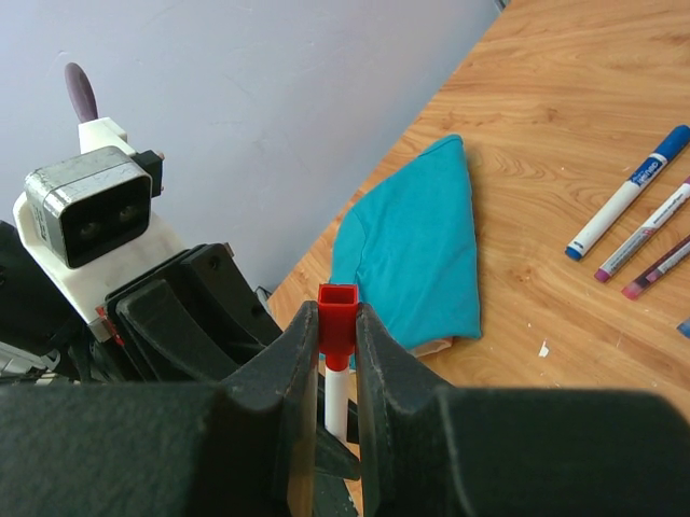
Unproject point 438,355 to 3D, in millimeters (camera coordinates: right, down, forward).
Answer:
(98, 102, 426)

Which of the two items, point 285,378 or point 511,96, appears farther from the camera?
point 511,96

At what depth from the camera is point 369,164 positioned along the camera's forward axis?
2.681 ft

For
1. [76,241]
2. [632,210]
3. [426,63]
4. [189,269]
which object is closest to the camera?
[76,241]

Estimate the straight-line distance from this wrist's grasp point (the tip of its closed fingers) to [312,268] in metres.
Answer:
0.57

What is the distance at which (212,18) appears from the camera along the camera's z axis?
0.64 m

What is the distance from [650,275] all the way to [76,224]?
14.58 inches

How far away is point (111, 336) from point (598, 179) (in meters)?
0.43

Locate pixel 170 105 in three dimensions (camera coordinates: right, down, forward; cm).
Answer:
(-27.2, -24.0, 66.1)

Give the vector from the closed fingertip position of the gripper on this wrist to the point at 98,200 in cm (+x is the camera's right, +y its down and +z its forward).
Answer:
(-9.0, -4.1, 1.6)

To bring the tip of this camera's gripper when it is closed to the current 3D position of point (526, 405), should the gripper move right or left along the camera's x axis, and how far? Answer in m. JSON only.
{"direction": "right", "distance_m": 0.021}

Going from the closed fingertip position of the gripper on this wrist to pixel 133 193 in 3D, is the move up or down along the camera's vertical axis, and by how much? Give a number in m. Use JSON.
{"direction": "up", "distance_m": 0.046}

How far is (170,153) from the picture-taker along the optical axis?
68.7 centimetres

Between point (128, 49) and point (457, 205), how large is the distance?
0.53 metres

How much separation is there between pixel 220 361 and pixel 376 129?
68.8 cm

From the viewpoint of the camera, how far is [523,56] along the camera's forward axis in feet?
2.02

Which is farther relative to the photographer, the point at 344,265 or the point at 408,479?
the point at 344,265

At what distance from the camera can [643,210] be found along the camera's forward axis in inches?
13.94

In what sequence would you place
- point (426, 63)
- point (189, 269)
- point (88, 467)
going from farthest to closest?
point (426, 63) → point (189, 269) → point (88, 467)

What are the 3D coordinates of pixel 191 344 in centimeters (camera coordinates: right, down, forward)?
(-6.5, 3.8, 18.1)

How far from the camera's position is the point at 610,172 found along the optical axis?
39.7 centimetres

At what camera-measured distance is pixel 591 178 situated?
0.41 metres

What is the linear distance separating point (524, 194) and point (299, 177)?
1.410ft

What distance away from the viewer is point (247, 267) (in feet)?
2.65

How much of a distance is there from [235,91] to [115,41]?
0.591ft

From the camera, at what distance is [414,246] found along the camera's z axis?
0.51 m

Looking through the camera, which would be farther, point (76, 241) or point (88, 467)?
point (76, 241)
